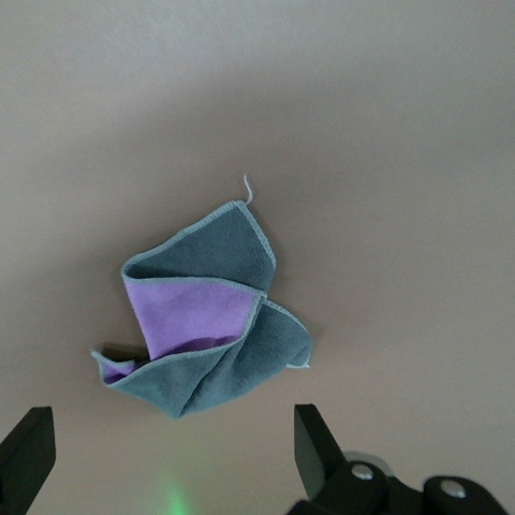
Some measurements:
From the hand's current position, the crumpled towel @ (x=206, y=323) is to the right.
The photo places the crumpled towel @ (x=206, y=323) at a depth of 14.2 inches.
